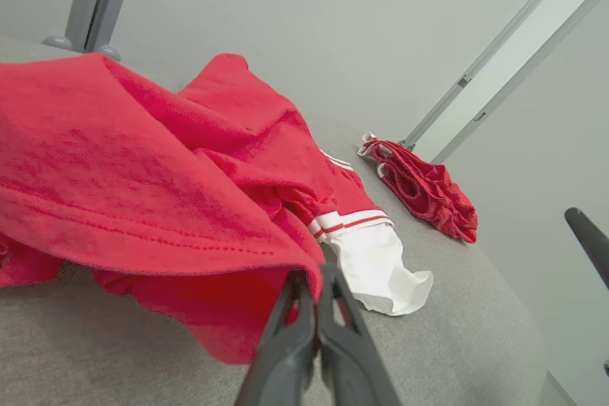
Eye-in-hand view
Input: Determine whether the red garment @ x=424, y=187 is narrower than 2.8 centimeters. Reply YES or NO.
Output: NO
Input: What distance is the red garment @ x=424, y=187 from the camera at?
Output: 18.3 inches
